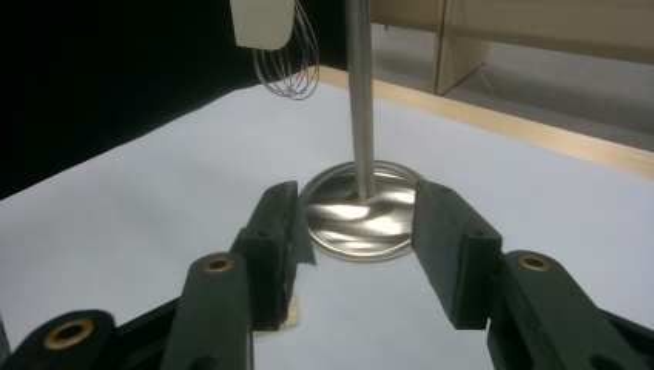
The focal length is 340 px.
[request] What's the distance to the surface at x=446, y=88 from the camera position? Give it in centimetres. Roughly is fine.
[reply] Estimated at 181cm.
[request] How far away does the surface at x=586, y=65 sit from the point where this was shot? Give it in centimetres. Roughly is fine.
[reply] I'd estimate 197cm.
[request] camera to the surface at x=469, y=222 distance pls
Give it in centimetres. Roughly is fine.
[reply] The camera is 7cm from the surface at x=469, y=222.
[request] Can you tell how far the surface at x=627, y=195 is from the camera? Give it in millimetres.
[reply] I'd say 322mm.
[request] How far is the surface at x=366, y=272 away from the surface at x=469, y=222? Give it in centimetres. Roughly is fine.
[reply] That's roughly 22cm.
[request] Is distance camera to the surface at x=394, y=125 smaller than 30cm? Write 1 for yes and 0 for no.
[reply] 0
